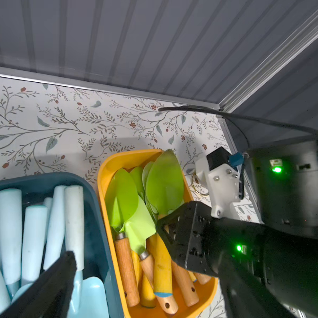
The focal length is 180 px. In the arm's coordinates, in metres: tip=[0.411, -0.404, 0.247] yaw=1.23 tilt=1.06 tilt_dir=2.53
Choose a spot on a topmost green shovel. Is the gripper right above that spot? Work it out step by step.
Topmost green shovel: at (163, 178)
Where the gripper would land: (80, 265)
Offset right in the image ≈ 0.103 m
Offset up in the image ≈ 0.120 m
Image right, in the arm's axes = (cos(yaw), sin(yaw)) = (cos(1.23), sin(1.23)) = (0.334, 0.942)
Image up, in the arm's axes = (-sin(yaw), cos(yaw)) = (-0.942, 0.334)
Move = offset right * image right + offset up * image up = 0.103 * (0.334, 0.942) + 0.120 * (-0.942, 0.334) = (-0.079, 0.137) m
New position = tip + move = (0.411, -0.404) + (-0.079, 0.137) = (0.332, -0.267) m
Distance to move = sqrt((-0.079)^2 + 0.137^2) = 0.158 m
Lined up (within 0.02 m)? 0.158 >= 0.02, so no
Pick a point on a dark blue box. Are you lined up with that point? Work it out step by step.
Dark blue box: at (16, 182)
Where the gripper would land: (80, 265)
Offset right in the image ≈ -0.103 m
Offset up in the image ≈ 0.085 m
Image right, in the arm's axes = (cos(yaw), sin(yaw)) = (cos(1.23), sin(1.23)) = (0.334, 0.942)
Image up, in the arm's axes = (-sin(yaw), cos(yaw)) = (-0.942, 0.334)
Move = offset right * image right + offset up * image up = -0.103 * (0.334, 0.942) + 0.085 * (-0.942, 0.334) = (-0.114, -0.069) m
New position = tip + move = (0.411, -0.404) + (-0.114, -0.069) = (0.297, -0.473) m
Distance to move = sqrt((-0.114)^2 + (-0.069)^2) = 0.133 m
Lined up (within 0.02 m)? 0.133 >= 0.02, so no
